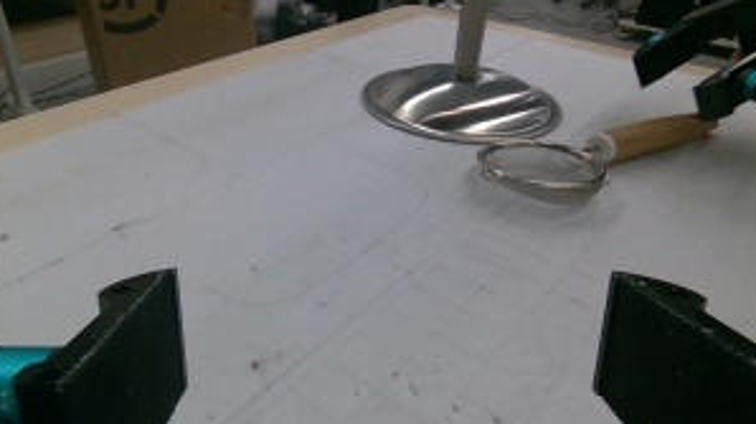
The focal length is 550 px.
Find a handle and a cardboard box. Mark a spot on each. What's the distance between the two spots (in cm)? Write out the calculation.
Handle: pixel (638, 140), depth ≈ 33.8 cm
Cardboard box: pixel (168, 19), depth ≈ 168.8 cm
Offset in the image plane ≈ 99.7 cm
Depth offset = 168.8 - 33.8 = 135.0 cm
Straight-line distance = sqrt(offset in the image plane^2 + depth offset^2) = sqrt(99.7^2 + 135.0^2) = 167.8 cm
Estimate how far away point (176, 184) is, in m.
0.313
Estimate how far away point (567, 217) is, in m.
0.297
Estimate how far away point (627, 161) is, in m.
0.351
